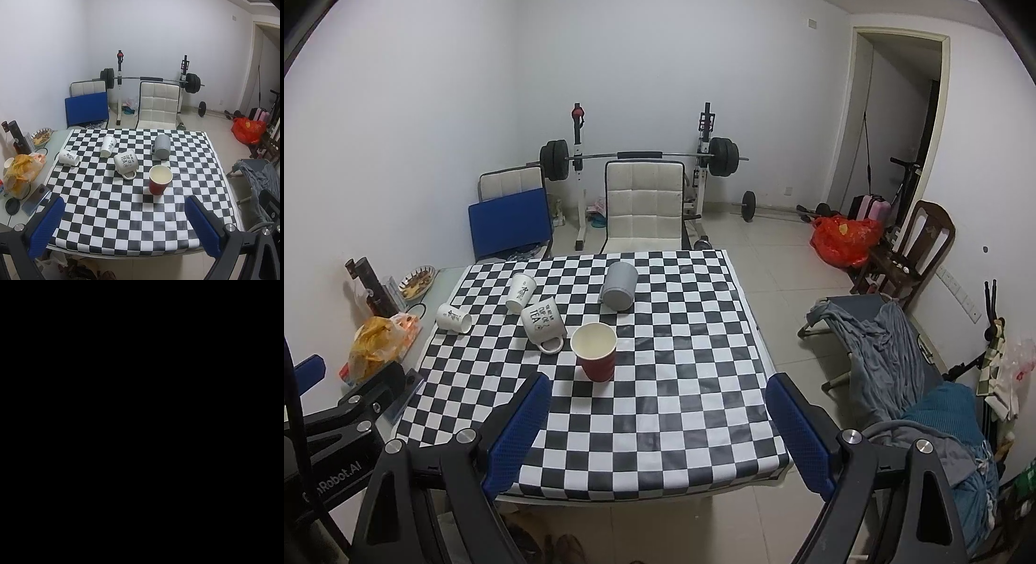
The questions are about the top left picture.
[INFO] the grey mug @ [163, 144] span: 132 mm
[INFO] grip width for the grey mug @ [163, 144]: 85 mm
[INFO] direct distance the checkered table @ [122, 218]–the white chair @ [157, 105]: 1219 mm
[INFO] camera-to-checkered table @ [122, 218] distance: 512 mm
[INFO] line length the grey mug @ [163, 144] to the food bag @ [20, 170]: 646 mm
